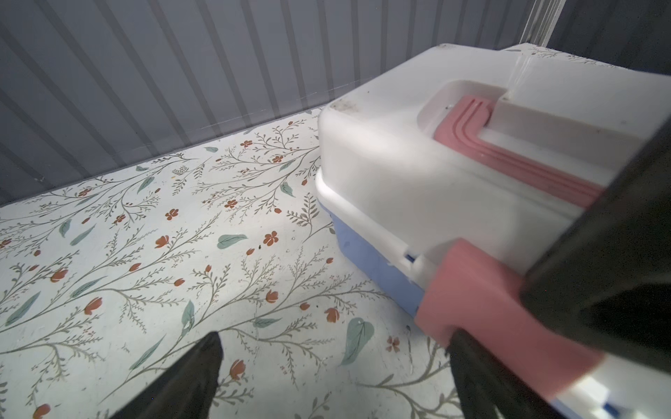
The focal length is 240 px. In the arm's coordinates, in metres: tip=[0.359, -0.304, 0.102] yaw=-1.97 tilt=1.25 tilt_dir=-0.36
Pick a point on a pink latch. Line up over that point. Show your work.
Pink latch: at (471, 295)
Where the gripper would land: (349, 390)
Error right in the picture ≈ 0.053 m
Error up in the picture ≈ 0.009 m
Picture right, in the arm's axes = (cos(yaw), sin(yaw)) = (cos(-1.97), sin(-1.97)) = (-0.389, -0.921)
Picture up, in the arm's axes = (-sin(yaw), cos(yaw)) = (0.921, -0.389)
Move = error right × picture right + error up × picture up = 0.053 × (-0.389, -0.921) + 0.009 × (0.921, -0.389) = (-0.012, -0.052) m
Target = tip + move = (0.359, -0.304) + (-0.012, -0.052) = (0.347, -0.356) m
Distance to move = √((-0.012)² + (-0.052)²) = 0.053 m
Lined up to begin with (within 0.02 m)? 0.053 ≥ 0.02, so no
